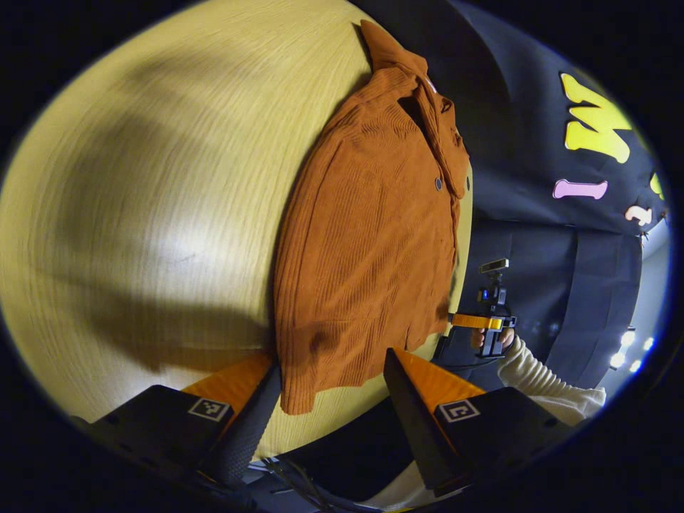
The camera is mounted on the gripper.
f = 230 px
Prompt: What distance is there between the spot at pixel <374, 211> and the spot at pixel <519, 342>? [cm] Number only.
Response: 63.7

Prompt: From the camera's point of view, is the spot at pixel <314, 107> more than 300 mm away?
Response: no

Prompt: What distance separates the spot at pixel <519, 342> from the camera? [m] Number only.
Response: 0.458

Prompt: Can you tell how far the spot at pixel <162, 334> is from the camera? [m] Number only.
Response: 0.081

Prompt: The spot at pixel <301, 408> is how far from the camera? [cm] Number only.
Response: 13.5

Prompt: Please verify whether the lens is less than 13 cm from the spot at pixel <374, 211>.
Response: no

